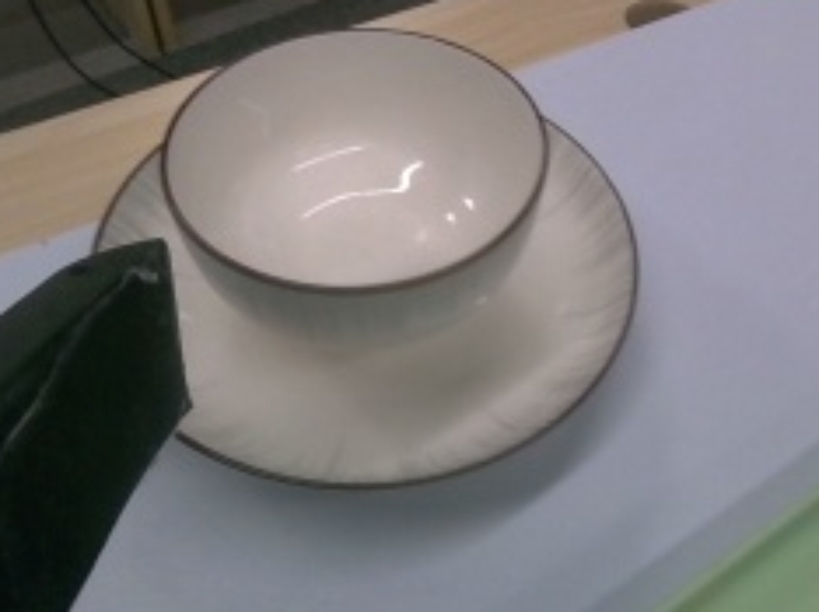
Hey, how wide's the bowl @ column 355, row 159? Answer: A gripper closing on the bowl @ column 355, row 159 needs an opening of about 109 mm.
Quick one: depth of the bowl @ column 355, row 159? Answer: The camera depth at the bowl @ column 355, row 159 is 288 mm.
